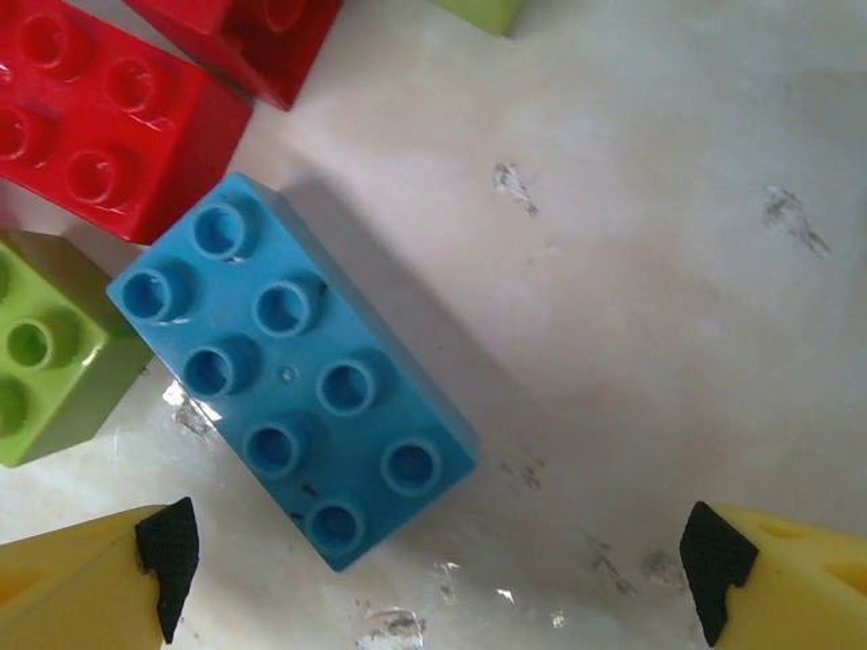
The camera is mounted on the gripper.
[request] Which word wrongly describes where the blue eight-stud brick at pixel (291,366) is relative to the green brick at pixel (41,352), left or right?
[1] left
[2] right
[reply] [1]
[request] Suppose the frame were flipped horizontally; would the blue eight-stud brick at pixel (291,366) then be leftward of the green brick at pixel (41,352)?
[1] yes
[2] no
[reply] [1]
